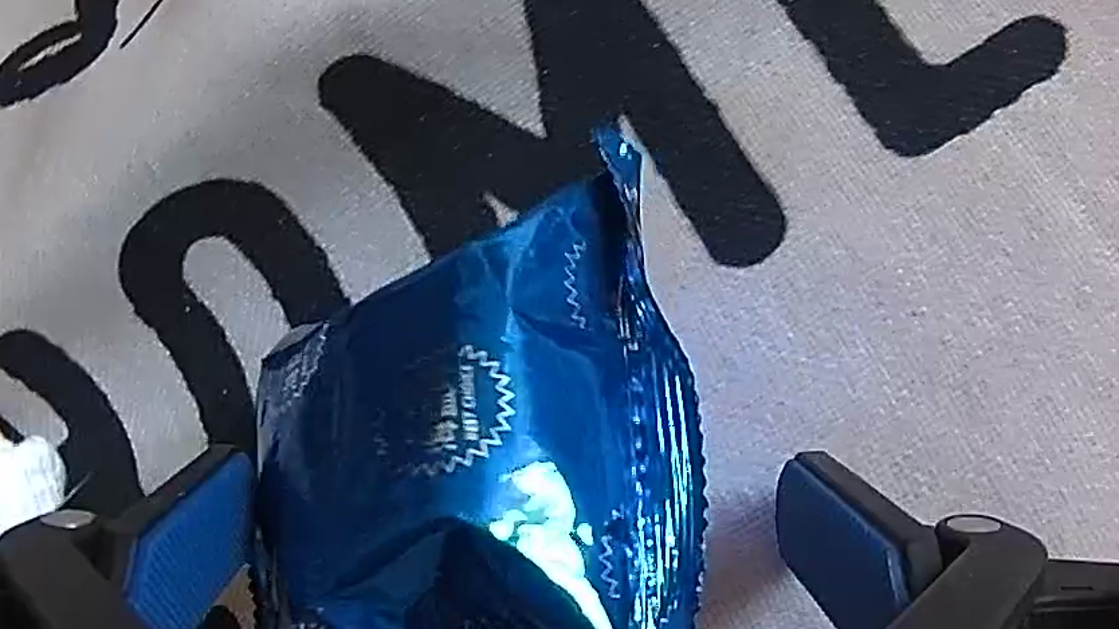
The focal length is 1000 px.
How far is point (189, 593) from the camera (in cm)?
10.8
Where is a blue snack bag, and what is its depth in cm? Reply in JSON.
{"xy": [479, 510], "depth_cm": 10.1}
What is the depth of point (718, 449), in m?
0.166
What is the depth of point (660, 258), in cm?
18.2
